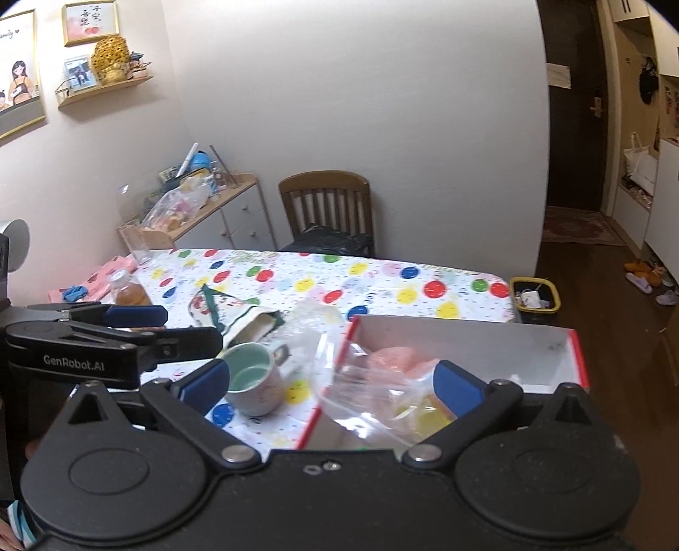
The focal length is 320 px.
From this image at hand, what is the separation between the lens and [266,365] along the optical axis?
17.09 inches

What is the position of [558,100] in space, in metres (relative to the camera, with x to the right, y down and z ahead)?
(1.854, -1.567, 1.755)

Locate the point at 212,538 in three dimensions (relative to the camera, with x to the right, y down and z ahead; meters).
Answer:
(-0.018, 0.037, 0.034)

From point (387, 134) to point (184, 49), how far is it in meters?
1.092

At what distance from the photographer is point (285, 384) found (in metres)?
0.453

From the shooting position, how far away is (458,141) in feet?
3.429

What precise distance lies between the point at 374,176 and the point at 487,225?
0.519m

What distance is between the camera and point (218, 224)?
119.9 centimetres

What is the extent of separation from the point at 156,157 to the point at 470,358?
1470 mm

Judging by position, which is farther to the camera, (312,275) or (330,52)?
(330,52)

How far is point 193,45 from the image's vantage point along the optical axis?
1053 millimetres

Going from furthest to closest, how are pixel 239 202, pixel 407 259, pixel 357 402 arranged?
1. pixel 407 259
2. pixel 239 202
3. pixel 357 402

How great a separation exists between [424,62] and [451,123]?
256 mm

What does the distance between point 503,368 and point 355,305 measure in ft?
0.955

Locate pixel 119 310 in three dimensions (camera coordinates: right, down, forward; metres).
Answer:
(-0.173, 0.017, 0.212)

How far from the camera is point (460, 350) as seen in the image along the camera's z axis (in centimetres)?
36.7

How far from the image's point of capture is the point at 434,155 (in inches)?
43.79

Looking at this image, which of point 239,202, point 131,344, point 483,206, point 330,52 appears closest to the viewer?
point 131,344

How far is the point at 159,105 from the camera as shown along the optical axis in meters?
1.147

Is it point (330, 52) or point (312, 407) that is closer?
point (312, 407)

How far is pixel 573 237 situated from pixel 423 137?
1734mm

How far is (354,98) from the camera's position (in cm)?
106.9

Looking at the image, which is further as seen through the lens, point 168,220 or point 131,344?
point 168,220
